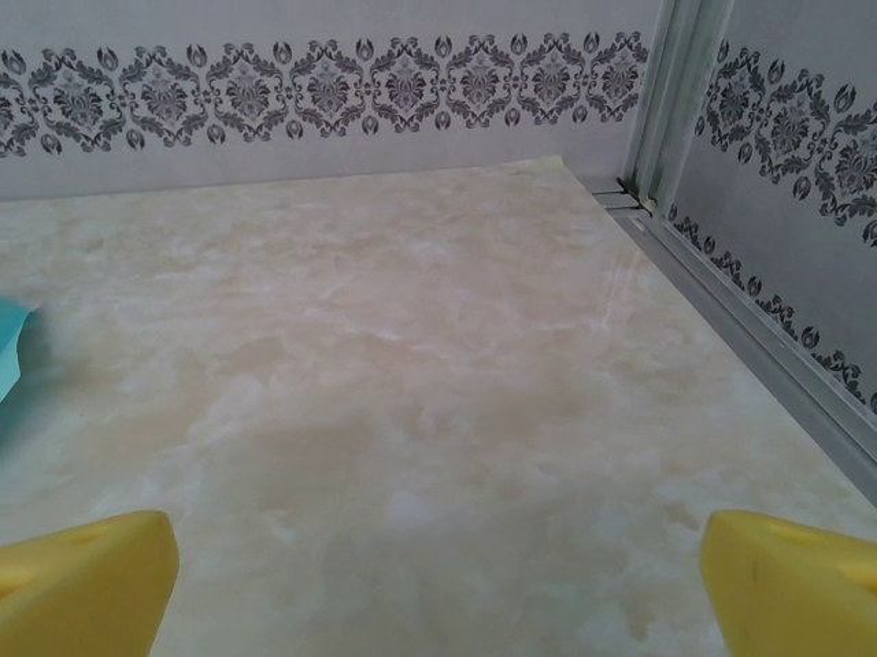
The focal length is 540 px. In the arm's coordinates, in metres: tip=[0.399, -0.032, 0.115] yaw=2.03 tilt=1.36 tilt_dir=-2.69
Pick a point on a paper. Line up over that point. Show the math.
Paper: at (14, 315)
Going straight down, the gripper lands: below the image
Gap right in the image ≈ -0.225 m
Gap up in the image ≈ 0.183 m
Image right, in the arm's axes = (cos(yaw), sin(yaw)) = (cos(2.03), sin(2.03)) = (-0.443, 0.896)
Image up, in the arm's axes = (-sin(yaw), cos(yaw)) = (-0.896, -0.443)
Move = gap right × image right + gap up × image up = -0.225 × (-0.443, 0.896) + 0.183 × (-0.896, -0.443) = (-0.064, -0.283) m
New position = tip + move = (0.399, -0.032) + (-0.064, -0.283) = (0.335, -0.315) m
Length of the move = √((-0.064)² + (-0.283)²) = 0.290 m
Lined up to begin with (within 0.02 m)? 0.290 ≥ 0.02, so no
